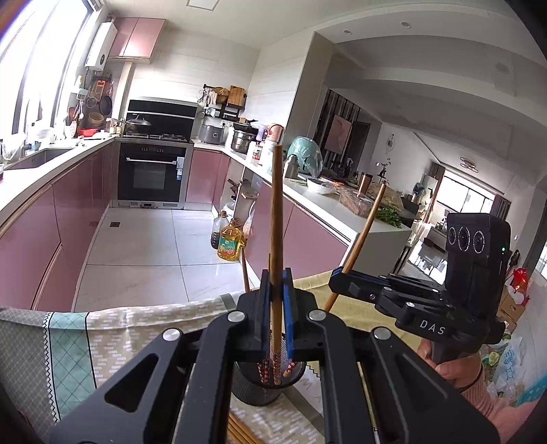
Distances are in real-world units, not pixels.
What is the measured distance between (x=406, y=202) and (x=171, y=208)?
305.5cm

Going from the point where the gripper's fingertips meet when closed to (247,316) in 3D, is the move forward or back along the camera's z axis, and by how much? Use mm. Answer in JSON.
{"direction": "back", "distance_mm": 51}

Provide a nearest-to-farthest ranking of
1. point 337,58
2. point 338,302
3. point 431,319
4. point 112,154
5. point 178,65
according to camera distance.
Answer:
point 431,319, point 338,302, point 112,154, point 178,65, point 337,58

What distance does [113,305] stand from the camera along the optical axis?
91.9 centimetres

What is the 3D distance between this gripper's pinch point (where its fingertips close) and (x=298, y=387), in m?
0.266

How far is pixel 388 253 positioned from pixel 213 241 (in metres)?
1.407

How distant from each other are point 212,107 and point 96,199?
177.4 centimetres

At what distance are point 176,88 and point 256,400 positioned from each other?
288.0cm

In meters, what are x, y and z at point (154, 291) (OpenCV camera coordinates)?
(-0.789, 0.461, 1.158)

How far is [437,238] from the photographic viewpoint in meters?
3.591

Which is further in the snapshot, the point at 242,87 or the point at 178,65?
the point at 242,87

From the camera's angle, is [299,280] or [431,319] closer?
[431,319]

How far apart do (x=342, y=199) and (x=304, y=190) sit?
22.0 centimetres

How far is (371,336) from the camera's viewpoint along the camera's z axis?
6.4 centimetres

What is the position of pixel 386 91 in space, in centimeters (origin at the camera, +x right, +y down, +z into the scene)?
(167.4, -195.8, 239.6)

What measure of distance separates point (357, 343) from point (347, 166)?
2.970 m

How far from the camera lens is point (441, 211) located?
5088mm

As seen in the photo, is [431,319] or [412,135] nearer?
[431,319]

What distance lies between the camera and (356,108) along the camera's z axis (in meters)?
3.547

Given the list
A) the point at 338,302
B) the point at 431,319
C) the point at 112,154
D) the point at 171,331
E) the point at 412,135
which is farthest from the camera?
the point at 412,135

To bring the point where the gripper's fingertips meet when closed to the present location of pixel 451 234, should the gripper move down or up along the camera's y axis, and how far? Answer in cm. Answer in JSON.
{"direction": "up", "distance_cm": 2.2}

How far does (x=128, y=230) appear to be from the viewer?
161.6 centimetres

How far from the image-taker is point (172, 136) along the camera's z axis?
80.96 inches

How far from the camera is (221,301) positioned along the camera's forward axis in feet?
1.240

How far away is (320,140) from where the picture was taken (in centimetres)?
344.1

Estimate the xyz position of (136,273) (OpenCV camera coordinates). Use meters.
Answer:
(-0.984, 0.368, 1.232)

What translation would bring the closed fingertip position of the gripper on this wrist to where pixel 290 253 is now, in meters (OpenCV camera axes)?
(0.087, 0.142, 1.004)
